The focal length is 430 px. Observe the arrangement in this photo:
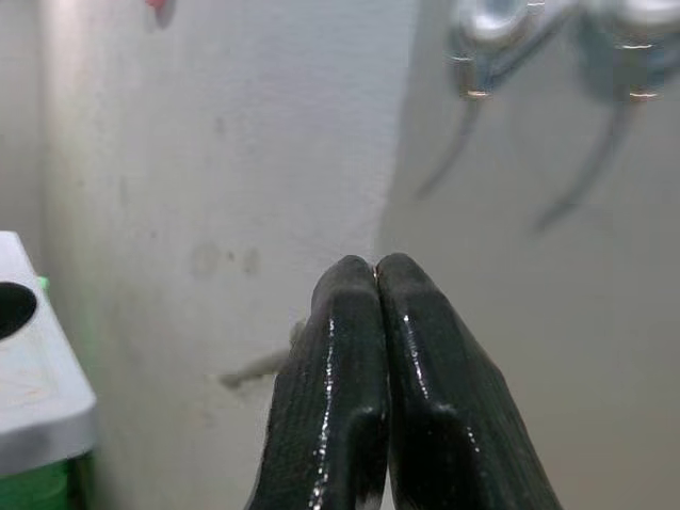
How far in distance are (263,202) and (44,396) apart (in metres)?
0.27

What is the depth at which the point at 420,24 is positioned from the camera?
217mm

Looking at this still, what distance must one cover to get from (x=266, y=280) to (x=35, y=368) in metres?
0.28

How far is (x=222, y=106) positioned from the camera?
40.0 centimetres

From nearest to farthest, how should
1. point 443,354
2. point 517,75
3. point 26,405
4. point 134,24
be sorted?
point 443,354 < point 517,75 < point 26,405 < point 134,24

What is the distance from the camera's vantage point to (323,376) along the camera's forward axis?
61mm

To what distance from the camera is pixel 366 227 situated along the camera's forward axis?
25.7cm

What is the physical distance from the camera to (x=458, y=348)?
6.6 cm

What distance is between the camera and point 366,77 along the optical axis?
0.25 m

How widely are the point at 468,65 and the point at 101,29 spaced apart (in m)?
0.76

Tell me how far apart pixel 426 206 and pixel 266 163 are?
0.544 feet

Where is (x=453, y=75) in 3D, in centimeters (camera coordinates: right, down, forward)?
(5.4, -8.5, 20.2)

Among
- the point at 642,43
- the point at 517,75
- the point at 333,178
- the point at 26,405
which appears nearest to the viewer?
the point at 642,43

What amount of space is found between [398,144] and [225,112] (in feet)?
0.73

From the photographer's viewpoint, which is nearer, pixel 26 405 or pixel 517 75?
pixel 517 75

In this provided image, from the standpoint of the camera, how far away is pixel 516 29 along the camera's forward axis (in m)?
0.17

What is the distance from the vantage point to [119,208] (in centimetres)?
71.6

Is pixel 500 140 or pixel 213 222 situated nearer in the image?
pixel 500 140

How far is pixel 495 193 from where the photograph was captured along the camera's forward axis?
0.19m

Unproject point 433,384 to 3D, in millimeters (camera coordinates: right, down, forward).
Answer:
(13, 18, 61)

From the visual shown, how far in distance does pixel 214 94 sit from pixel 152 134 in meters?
0.19

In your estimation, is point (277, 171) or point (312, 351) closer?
point (312, 351)

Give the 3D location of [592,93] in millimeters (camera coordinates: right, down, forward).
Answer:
(92, -59, 157)
